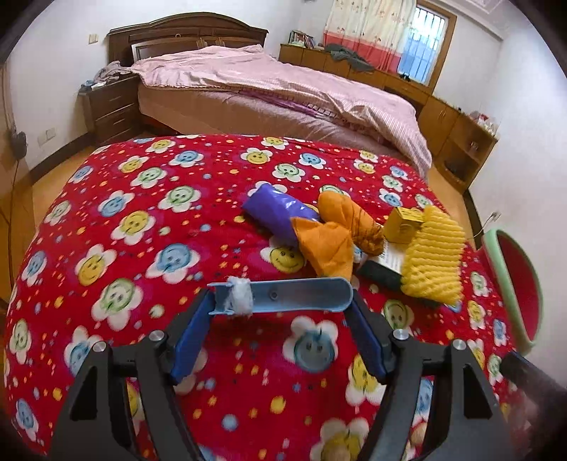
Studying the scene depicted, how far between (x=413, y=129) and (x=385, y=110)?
0.470ft

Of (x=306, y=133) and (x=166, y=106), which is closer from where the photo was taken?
(x=306, y=133)

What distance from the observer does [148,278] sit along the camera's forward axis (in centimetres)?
13.3

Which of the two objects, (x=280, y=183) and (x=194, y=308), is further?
(x=280, y=183)

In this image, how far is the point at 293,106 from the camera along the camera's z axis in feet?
2.571

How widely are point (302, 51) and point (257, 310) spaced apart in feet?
11.905

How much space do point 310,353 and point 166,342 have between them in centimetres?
8.9

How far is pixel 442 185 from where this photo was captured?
175.7cm

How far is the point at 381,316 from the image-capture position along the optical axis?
0.276 feet

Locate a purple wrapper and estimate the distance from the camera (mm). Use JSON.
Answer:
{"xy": [276, 213], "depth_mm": 171}

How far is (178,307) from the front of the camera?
0.407 ft

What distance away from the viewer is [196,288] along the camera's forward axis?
0.447 ft

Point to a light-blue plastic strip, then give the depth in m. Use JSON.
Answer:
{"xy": [284, 295], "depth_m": 0.113}

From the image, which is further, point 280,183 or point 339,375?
point 280,183

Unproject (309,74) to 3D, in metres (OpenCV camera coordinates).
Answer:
(0.236, -1.319, 1.433)

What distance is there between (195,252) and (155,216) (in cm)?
5.9

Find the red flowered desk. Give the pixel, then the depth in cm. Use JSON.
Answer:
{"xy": [149, 220], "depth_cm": 16.8}

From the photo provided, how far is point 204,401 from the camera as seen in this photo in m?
0.091

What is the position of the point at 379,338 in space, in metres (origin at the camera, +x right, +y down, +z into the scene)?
(0.037, 0.039, 0.069)

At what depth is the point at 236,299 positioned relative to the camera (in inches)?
4.13
